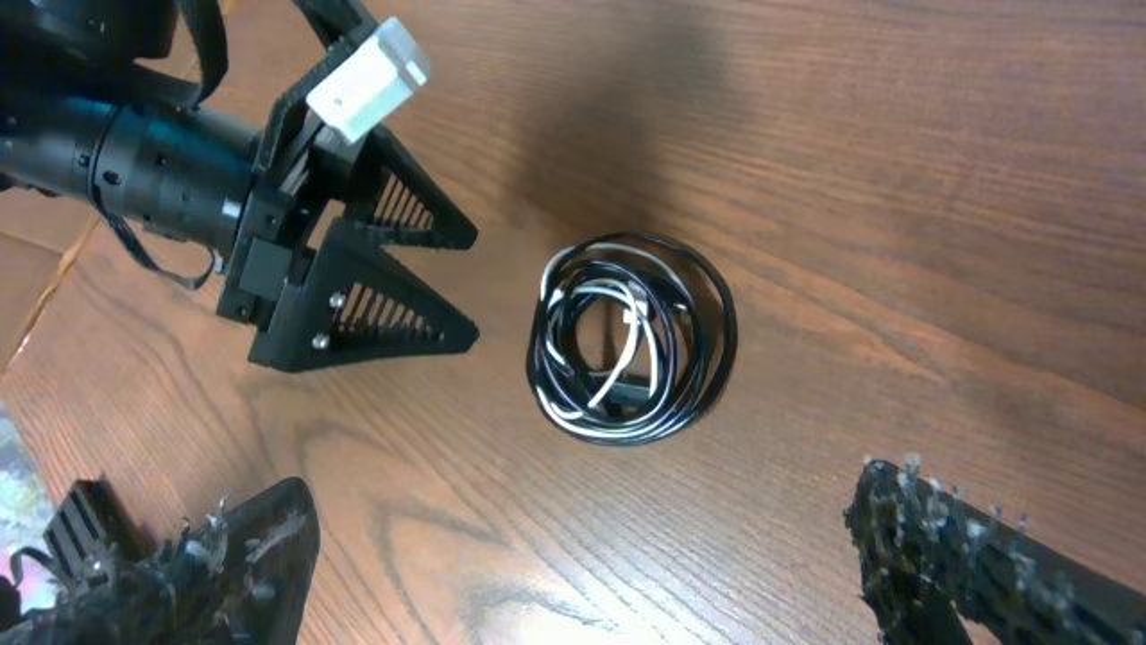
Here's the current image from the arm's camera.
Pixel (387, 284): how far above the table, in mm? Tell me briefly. Its height is 161 millimeters.
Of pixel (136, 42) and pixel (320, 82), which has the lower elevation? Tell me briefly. Pixel (320, 82) is lower.
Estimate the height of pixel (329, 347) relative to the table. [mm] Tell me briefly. Its height is 158 millimeters.
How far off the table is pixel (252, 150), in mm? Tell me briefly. Its height is 197 millimeters.
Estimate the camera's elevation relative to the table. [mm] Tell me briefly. The camera is at 309 millimeters.
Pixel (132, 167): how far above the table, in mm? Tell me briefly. Its height is 225 millimeters.
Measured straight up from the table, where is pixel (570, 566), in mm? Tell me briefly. It's 0 millimeters up.
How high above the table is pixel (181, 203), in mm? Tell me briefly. It's 209 millimeters up.
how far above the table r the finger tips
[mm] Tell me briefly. The tips are 220 millimeters up.
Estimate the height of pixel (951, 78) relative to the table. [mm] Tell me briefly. It's 0 millimeters up.
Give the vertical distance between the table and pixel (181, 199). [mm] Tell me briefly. It's 210 millimeters up.
